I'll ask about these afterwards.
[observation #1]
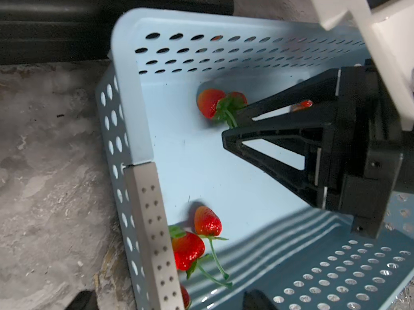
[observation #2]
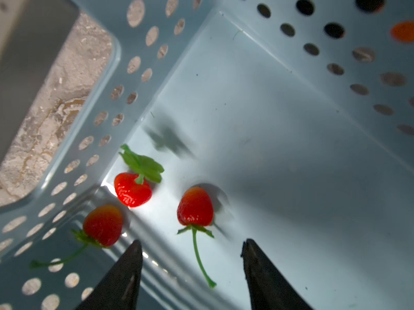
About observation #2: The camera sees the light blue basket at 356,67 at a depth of 8.5 cm.
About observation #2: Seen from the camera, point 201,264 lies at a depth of 13.0 cm.
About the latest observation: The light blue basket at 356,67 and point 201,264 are 14.3 cm apart.
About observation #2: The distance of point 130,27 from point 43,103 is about 10.6 cm.
